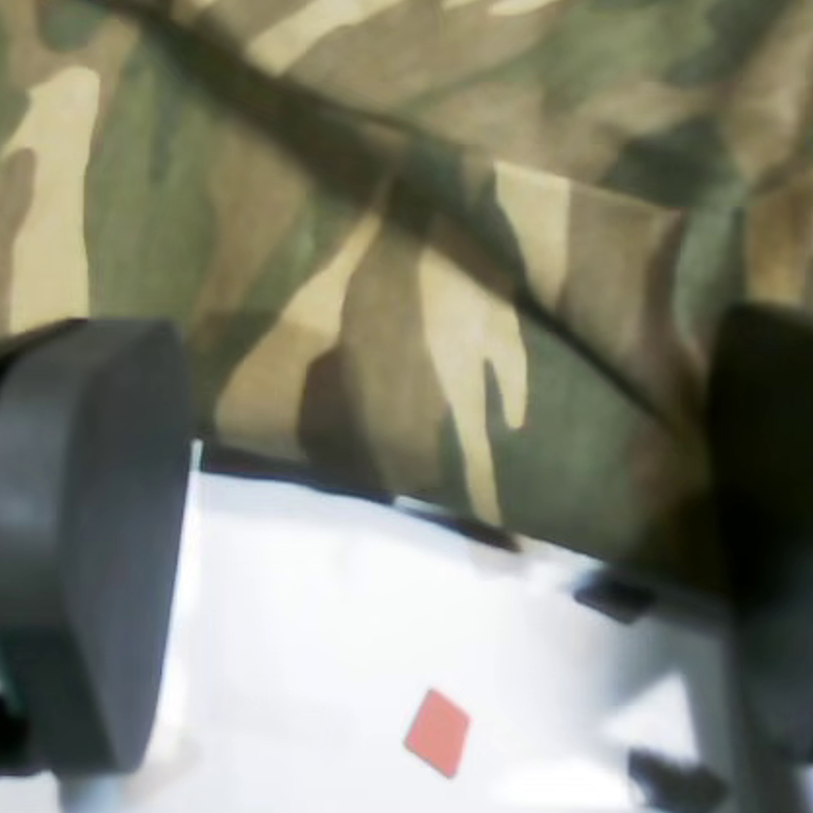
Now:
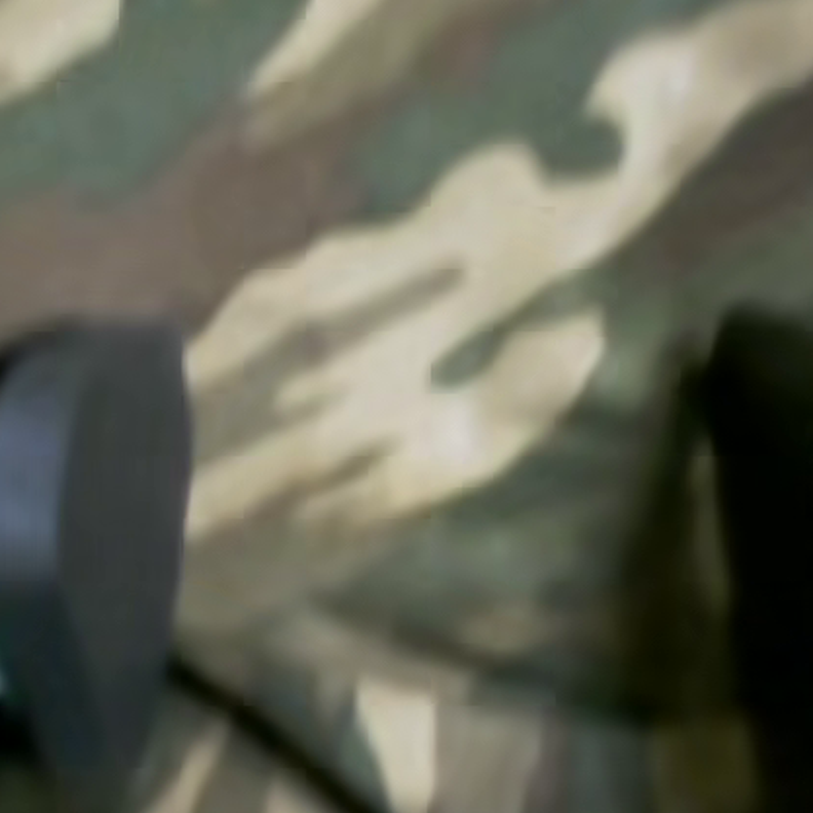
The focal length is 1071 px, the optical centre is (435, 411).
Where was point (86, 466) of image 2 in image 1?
on the gripper
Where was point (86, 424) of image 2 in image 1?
on the gripper
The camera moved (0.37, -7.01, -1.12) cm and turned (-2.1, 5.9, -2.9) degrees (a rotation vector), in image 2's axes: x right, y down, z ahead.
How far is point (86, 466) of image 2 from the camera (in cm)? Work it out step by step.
In image 1: it moves with the camera, so can't triangulate
Depth: about 8.2 cm
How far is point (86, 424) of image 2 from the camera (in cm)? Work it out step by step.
In image 1: it moves with the camera, so can't triangulate
Depth: about 8.2 cm
